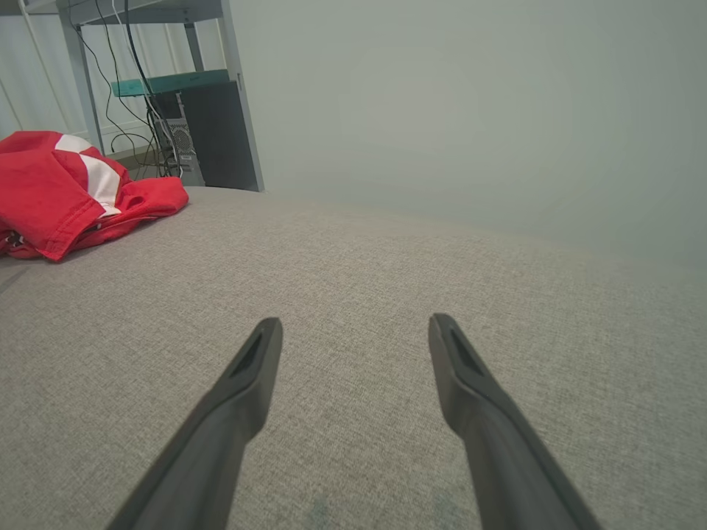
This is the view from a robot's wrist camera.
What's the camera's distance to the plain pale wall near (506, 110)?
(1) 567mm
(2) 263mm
(1)
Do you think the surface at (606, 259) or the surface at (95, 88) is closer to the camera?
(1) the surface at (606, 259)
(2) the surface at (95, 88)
(1)
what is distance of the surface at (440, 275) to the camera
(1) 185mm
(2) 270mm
(2)
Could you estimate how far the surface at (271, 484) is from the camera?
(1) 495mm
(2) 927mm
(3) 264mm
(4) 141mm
(4)
